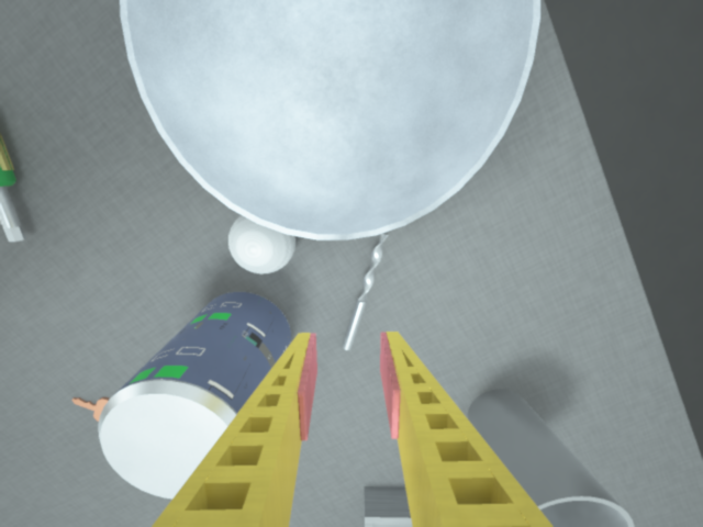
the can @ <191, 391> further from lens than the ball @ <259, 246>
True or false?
false
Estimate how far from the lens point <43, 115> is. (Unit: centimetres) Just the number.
20.6
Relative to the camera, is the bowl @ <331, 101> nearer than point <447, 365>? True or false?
true
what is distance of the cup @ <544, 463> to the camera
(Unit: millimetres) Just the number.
194
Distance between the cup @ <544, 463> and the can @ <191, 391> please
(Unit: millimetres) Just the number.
209
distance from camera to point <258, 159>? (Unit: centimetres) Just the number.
19.2
